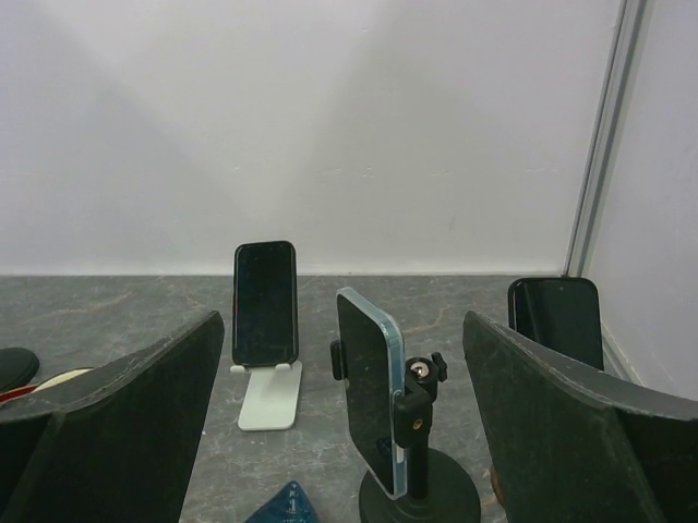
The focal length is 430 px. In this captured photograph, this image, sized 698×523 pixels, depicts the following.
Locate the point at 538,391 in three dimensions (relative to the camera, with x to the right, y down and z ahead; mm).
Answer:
(41, 28, 92)

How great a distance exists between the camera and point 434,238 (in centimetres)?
76.2

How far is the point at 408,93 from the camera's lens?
649 millimetres

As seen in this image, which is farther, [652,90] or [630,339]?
[630,339]

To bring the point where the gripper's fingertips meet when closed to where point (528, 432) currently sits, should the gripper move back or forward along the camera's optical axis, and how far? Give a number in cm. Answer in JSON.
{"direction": "back", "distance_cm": 5.2}

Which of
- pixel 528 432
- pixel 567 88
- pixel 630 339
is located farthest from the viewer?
pixel 567 88

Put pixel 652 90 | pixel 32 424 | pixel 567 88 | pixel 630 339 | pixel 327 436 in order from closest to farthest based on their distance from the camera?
pixel 32 424 < pixel 327 436 < pixel 652 90 < pixel 630 339 < pixel 567 88

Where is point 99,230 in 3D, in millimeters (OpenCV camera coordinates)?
(-482, -63, 825)

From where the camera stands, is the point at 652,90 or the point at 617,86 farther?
the point at 617,86

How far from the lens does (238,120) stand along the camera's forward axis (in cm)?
69.5

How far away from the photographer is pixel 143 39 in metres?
0.649

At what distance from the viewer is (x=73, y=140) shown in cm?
74.0

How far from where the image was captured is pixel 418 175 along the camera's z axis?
0.710 metres

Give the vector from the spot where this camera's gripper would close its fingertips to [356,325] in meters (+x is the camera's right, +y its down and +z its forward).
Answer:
(0.008, 0.021, 0.139)

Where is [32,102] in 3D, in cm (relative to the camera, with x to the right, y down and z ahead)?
(-53.3, -27.1, 71.5)

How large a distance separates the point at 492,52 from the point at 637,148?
0.239m

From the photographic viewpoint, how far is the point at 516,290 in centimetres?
38.3

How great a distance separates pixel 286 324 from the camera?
0.490 metres

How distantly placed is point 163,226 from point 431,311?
0.521 metres

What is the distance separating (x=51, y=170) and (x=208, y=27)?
406 millimetres

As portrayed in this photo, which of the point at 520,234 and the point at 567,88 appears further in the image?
the point at 520,234

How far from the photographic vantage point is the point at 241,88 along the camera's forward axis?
0.671 metres

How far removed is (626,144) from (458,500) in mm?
528

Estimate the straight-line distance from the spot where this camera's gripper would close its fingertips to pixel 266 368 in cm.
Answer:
35.6

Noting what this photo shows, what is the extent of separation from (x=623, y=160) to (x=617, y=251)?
5.12 inches

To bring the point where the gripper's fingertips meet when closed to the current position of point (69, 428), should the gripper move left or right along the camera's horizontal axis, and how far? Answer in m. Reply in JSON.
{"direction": "left", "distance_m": 0.043}

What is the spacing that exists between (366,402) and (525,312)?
0.170m
